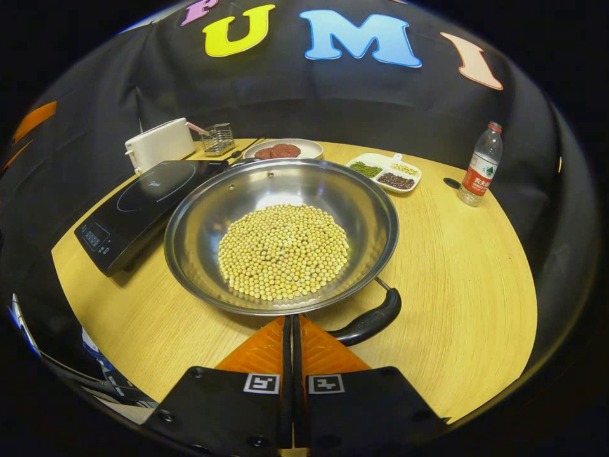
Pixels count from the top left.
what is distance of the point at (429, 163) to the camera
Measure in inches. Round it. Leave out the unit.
20
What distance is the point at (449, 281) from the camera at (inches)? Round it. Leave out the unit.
9
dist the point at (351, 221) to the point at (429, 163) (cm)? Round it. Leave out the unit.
46
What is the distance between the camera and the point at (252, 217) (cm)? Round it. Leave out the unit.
30
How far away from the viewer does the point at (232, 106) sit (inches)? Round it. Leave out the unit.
24
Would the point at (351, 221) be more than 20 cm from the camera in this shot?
yes
